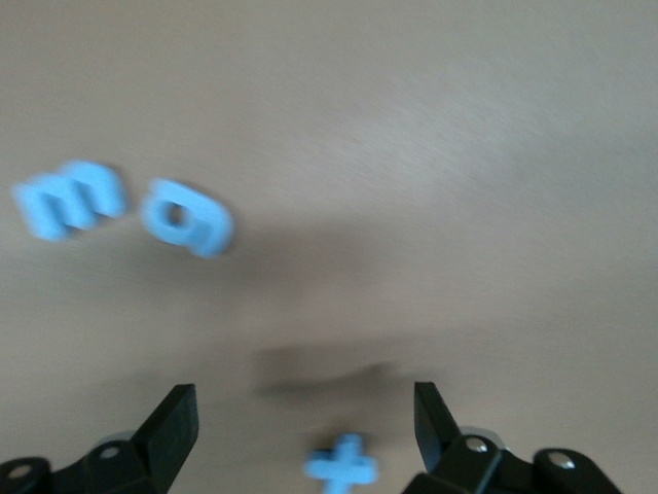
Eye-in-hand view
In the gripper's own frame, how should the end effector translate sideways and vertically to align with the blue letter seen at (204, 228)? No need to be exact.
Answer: Shift 42 mm left and 67 mm up.
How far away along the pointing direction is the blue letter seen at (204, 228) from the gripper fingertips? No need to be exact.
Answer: Looks like 8 mm.
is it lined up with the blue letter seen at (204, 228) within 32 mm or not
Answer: No
